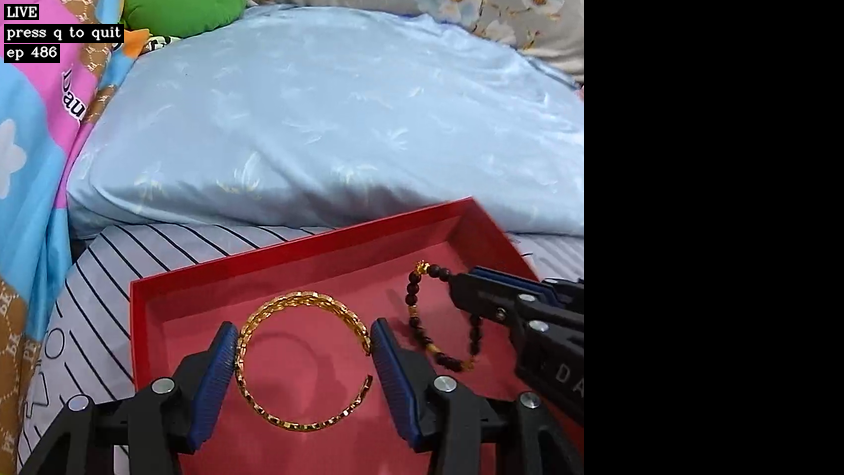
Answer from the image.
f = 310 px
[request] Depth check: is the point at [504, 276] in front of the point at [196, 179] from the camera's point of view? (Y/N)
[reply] Y.
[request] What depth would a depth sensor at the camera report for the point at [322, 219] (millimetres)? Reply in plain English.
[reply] 236 mm.
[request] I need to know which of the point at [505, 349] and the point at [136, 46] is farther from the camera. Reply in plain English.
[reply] The point at [136, 46], by depth.
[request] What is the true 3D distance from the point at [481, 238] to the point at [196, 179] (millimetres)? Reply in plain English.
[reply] Estimated: 222 mm.
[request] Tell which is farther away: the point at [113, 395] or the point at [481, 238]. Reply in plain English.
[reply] The point at [481, 238] sits farther back.
